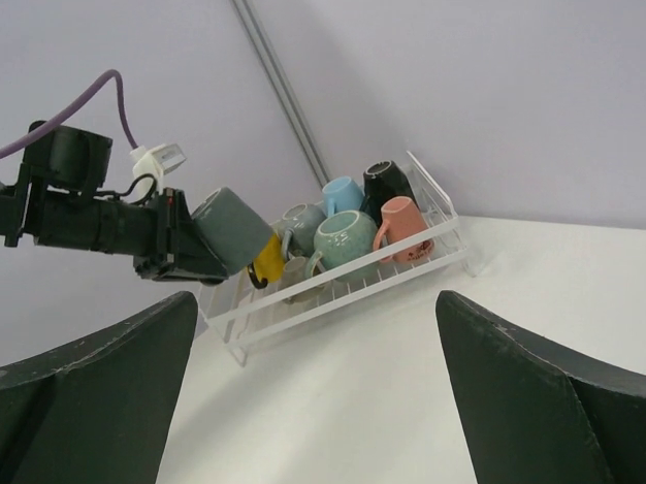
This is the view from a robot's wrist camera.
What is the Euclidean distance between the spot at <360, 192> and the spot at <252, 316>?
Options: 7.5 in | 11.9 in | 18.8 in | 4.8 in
11.9 in

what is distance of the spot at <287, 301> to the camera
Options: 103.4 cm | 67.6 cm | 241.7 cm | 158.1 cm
67.6 cm

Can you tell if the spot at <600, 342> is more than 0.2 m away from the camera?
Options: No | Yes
Yes

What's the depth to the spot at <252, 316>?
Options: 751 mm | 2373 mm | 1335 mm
751 mm

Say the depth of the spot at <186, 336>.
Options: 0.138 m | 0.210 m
0.138 m

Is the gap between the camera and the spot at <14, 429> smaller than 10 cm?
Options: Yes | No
Yes

